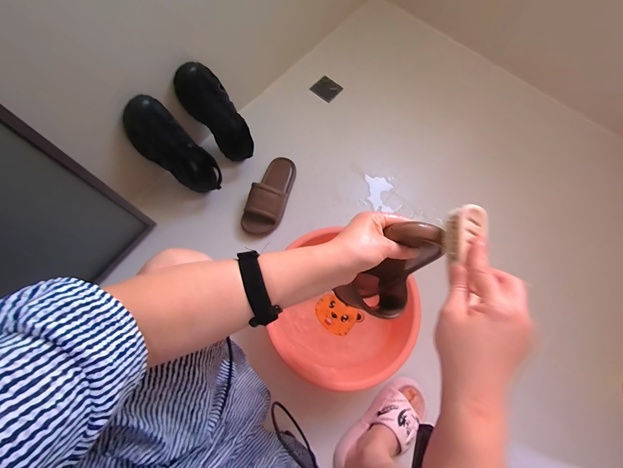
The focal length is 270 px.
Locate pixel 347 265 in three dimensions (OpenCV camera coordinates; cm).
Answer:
(3.9, 3.5, 30.0)

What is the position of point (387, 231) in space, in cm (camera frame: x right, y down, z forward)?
(9.5, -0.3, 34.4)

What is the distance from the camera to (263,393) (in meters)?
0.57

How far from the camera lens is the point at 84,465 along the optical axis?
313 millimetres

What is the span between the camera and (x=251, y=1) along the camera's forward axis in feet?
3.44

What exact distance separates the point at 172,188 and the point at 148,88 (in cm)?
31.2

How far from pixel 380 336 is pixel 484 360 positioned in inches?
21.04

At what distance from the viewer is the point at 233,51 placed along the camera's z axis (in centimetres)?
112.6

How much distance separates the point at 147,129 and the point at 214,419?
2.037 ft

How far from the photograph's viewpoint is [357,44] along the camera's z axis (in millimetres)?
1039

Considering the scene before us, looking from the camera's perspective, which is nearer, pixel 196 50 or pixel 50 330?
pixel 50 330

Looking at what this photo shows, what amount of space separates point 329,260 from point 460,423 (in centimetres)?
18.2

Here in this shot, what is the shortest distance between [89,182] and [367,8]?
1.09 meters

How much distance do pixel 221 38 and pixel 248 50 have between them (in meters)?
0.18

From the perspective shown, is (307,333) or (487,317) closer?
(487,317)

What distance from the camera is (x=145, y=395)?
31.1cm

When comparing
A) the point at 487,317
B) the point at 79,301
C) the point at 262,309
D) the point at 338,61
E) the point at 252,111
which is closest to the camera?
the point at 79,301

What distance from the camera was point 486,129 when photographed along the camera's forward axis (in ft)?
3.50

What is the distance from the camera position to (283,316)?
0.75m

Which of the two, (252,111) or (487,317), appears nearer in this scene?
(487,317)

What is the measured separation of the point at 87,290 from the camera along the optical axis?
211 mm

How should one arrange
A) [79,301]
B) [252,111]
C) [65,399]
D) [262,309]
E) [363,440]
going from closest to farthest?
[65,399], [79,301], [262,309], [363,440], [252,111]

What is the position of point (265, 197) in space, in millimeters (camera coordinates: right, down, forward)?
(-137, -107, 814)
